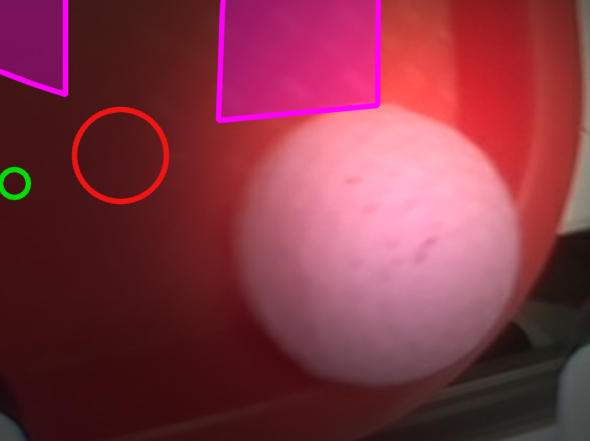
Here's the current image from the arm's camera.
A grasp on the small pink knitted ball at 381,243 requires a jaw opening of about 42 millimetres.
